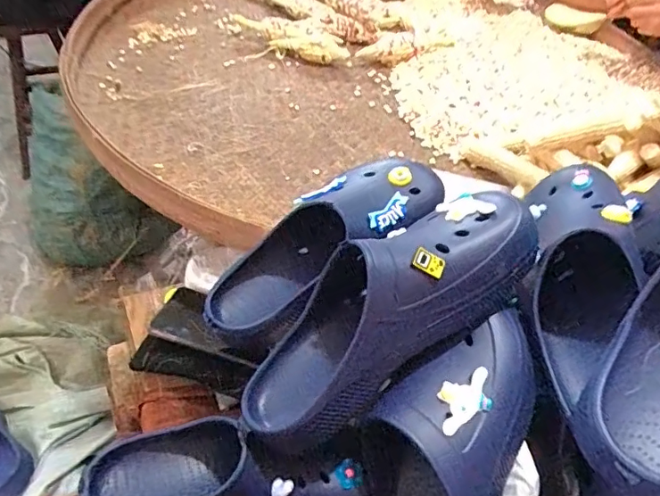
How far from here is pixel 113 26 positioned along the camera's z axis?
1.149 meters

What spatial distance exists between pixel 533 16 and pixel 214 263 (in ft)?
3.701

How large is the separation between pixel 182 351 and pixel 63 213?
1170 millimetres

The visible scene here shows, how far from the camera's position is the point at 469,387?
1.408 feet

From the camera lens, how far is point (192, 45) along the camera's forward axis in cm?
115.6

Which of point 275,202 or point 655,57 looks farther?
point 655,57

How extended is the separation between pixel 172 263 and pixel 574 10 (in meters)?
1.226

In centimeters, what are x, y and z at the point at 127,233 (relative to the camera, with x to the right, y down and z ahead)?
(-58.0, -4.2, 148.9)

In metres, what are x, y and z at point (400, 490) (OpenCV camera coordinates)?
(0.063, 0.219, 0.472)

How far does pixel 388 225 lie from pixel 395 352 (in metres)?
0.135

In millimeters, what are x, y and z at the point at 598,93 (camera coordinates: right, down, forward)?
(548, -316, 1063)

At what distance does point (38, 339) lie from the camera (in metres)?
1.146

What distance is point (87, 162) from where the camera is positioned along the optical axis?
1.457 meters

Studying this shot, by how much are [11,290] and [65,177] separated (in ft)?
1.348

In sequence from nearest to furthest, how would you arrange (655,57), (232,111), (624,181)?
(624,181)
(232,111)
(655,57)

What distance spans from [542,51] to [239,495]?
1144 mm

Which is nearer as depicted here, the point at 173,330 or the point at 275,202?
the point at 173,330

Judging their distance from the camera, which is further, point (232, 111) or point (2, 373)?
point (2, 373)

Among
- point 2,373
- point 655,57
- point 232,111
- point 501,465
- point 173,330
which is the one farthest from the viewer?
point 655,57

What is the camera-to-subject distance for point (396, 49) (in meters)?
1.078

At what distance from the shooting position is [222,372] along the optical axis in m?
0.545

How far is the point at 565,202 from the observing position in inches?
20.17

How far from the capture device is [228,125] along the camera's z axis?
2.970ft
